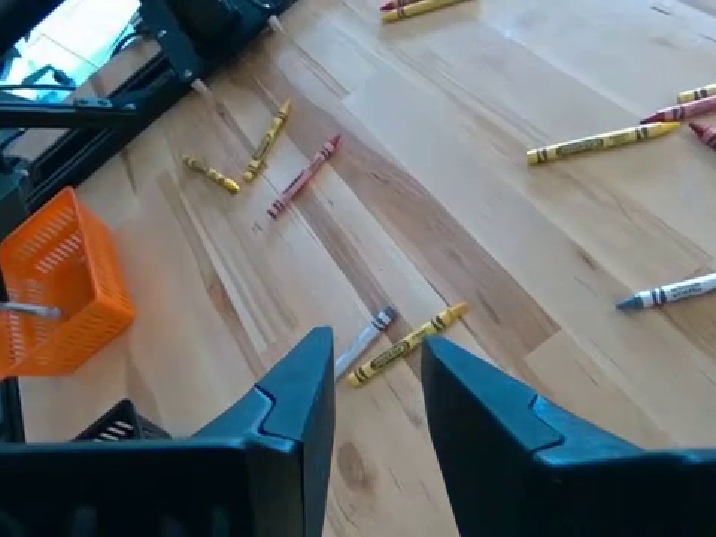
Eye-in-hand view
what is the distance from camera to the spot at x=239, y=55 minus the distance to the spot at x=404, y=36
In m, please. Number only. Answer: 0.088
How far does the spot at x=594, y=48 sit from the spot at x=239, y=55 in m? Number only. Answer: 0.360
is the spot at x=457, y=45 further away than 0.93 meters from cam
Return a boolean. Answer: False
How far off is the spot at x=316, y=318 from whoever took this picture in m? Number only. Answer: 0.355
